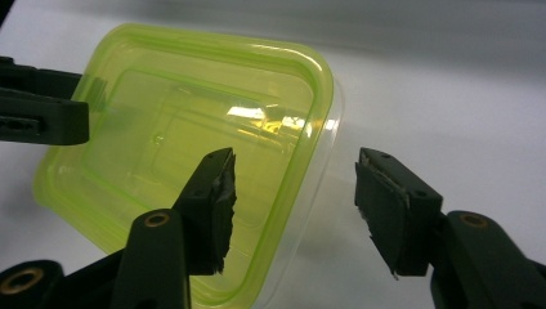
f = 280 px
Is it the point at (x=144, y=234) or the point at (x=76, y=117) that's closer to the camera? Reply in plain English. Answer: Between the point at (x=144, y=234) and the point at (x=76, y=117), the one closer to the camera is the point at (x=144, y=234).
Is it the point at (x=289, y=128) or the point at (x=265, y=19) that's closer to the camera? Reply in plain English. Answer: Between the point at (x=289, y=128) and the point at (x=265, y=19), the one closer to the camera is the point at (x=289, y=128).
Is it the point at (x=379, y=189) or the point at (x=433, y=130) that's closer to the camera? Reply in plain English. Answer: Between the point at (x=379, y=189) and the point at (x=433, y=130), the one closer to the camera is the point at (x=379, y=189).
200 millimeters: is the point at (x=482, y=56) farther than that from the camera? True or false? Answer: False.
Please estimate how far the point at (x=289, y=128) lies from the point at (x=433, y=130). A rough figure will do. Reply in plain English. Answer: The segment joining the point at (x=289, y=128) and the point at (x=433, y=130) has a length of 67 millimeters.
